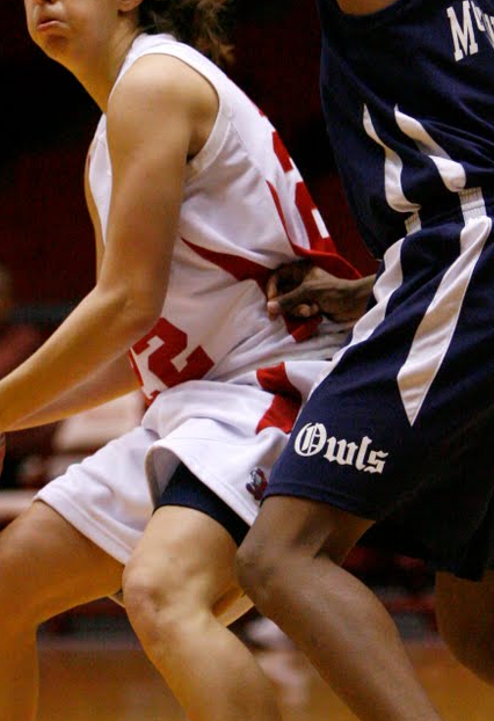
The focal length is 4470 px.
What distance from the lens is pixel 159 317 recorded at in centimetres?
637

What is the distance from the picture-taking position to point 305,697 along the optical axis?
48.5 feet

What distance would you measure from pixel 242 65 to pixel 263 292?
24.6m

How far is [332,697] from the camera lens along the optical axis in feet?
48.4

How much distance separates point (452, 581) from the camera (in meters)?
6.40

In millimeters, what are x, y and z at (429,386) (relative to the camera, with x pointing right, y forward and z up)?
(236, 5777, -34)

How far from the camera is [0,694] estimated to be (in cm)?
642

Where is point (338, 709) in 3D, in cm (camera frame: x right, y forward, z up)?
(28, 1396, -109)

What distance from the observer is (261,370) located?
21.4ft

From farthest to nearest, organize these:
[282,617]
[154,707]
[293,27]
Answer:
[293,27], [154,707], [282,617]

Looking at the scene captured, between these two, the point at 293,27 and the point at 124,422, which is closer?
the point at 124,422

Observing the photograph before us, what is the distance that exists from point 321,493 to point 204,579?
32cm

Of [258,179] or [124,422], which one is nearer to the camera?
[258,179]

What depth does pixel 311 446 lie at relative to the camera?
580 centimetres

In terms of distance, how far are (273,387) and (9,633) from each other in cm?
53

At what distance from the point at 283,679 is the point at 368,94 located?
1016 cm

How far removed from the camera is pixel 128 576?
19.6 ft

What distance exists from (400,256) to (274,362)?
70cm

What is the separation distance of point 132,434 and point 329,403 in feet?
2.63

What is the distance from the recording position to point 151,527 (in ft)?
20.1

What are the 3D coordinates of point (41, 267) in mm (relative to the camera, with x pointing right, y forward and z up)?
(-1369, 29762, 621)

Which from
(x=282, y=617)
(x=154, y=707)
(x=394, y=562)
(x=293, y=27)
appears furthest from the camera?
(x=293, y=27)

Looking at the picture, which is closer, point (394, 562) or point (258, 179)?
point (258, 179)
